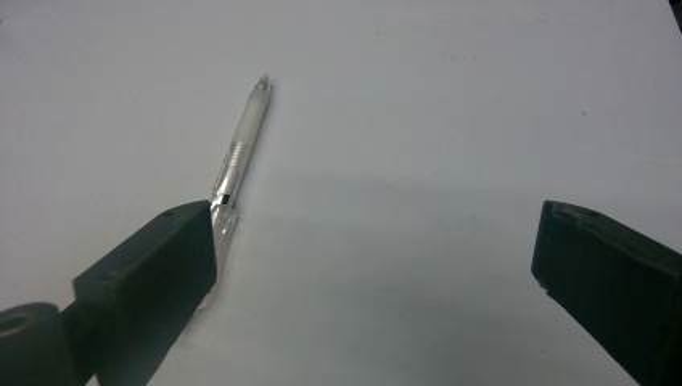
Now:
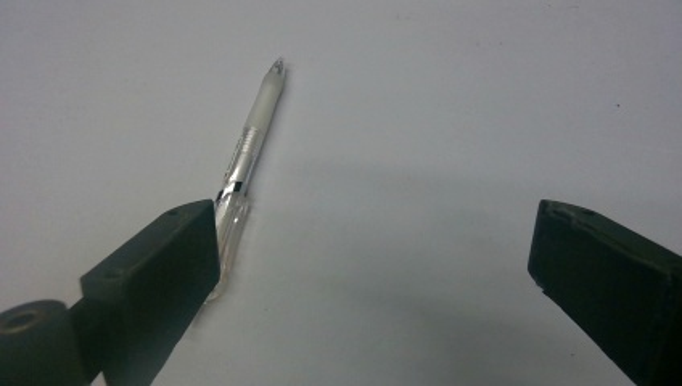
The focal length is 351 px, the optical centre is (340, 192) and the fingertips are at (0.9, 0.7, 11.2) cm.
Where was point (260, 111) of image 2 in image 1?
[246, 127]
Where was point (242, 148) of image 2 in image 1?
[229, 163]
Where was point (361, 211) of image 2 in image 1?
[348, 219]
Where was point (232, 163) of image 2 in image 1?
[219, 177]
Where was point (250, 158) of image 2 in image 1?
[237, 172]
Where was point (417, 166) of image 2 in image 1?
[403, 175]
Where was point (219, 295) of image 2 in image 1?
[209, 304]
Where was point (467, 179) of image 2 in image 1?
[456, 187]
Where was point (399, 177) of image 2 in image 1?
[386, 186]
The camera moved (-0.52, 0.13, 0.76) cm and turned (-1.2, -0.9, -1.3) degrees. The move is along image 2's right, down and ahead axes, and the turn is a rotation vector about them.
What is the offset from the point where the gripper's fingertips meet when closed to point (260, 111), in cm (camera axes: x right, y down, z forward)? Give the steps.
Match in image 1: (246, 127)
Lens distortion: small
Corrected for the turn = (246, 127) rotated by (1.2, 0.9, 1.3) degrees = (253, 118)
Disparity in x = 253 - 260 = -7 px, too small to triangulate
Estimated depth ~ 18.7 cm
Right of the camera = (x - centre x) * depth / focal length = (260 - 340) * 18.7 / 351 = -4.3 cm
Down from the camera = (y - centre y) * depth / focal length = (111 - 192) * 18.7 / 351 = -4.3 cm
From the fingertips = (right, down, depth) - fingertips = (-4.3, -4.3, 18.7) - (0.9, 0.7, 11.2) = (-5.2, -5.0, 7.5) cm
Between the fingers? no
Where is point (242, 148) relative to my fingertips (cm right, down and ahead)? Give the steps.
Match in image 1: (229, 163)
Lens distortion: small
Corrected for the turn = (229, 163) rotated by (1.2, 0.9, 1.3) degrees = (236, 153)
Disparity in x = 236 - 242 = -6 px, too small to triangulate
Estimated depth ~ 17.7 cm
Right of the camera = (x - centre x) * depth / focal length = (242 - 340) * 17.7 / 351 = -4.9 cm
Down from the camera = (y - centre y) * depth / focal length = (148 - 192) * 17.7 / 351 = -2.2 cm
From the fingertips = (right, down, depth) - fingertips = (-4.9, -2.2, 17.7) - (0.9, 0.7, 11.2) = (-5.8, -2.9, 6.5) cm
Between the fingers? no
